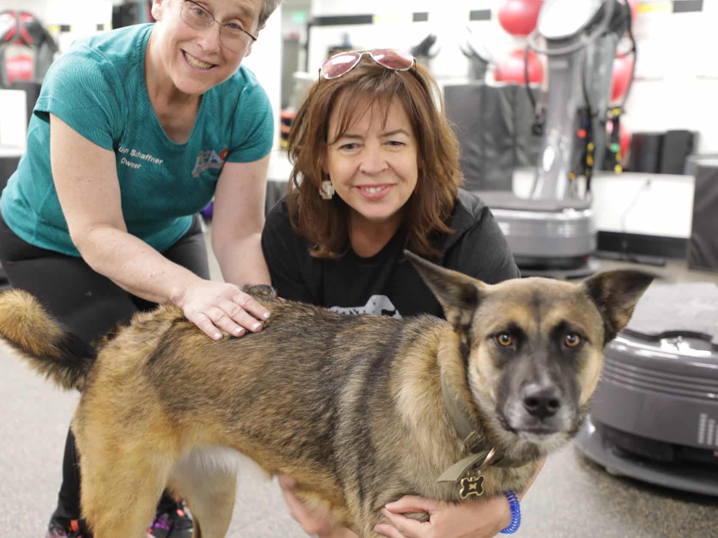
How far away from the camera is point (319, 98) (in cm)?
173

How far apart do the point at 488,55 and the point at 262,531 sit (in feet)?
20.7

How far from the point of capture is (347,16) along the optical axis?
8731mm

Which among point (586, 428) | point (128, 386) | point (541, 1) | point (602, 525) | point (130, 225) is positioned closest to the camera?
point (128, 386)

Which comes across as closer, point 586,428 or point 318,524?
point 318,524

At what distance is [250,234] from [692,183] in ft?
19.3

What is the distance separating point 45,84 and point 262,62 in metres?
6.38

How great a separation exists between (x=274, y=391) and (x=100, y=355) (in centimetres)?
42

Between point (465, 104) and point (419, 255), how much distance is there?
5307mm

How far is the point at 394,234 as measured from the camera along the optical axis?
6.23 ft

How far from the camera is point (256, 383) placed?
159cm

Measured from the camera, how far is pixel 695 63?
8.48 meters

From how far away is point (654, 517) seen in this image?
2.63 m

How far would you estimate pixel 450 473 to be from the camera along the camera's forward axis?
139 cm

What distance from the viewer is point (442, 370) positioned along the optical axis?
4.69 feet

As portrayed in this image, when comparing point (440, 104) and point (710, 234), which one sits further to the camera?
point (710, 234)

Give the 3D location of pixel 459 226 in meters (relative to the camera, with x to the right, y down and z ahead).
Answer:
(0.22, -0.09, 1.84)

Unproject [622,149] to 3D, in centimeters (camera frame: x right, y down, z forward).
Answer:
(263, -119, 837)

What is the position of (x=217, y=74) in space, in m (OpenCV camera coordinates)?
(-0.30, -0.41, 1.74)

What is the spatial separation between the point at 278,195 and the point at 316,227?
5.61 meters

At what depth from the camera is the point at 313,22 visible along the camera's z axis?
876 centimetres

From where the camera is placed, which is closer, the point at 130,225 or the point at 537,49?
the point at 130,225

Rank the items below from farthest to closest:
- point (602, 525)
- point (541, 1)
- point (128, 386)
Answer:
1. point (541, 1)
2. point (602, 525)
3. point (128, 386)
